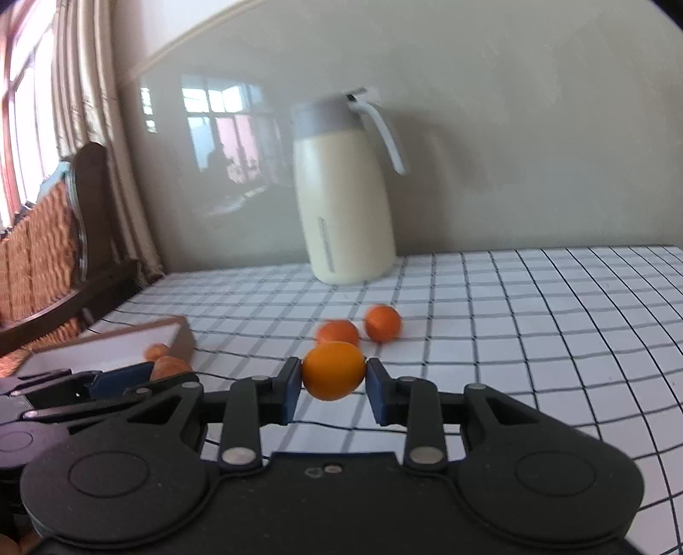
The small orange seen at x=383, y=320 is approximately 4 cm in width.
The distance from the box seen at x=115, y=349 to the small orange seen at x=383, y=320 is 36 cm.
Looking at the small orange seen at x=383, y=320 and the box seen at x=115, y=349, the one further back is the box.
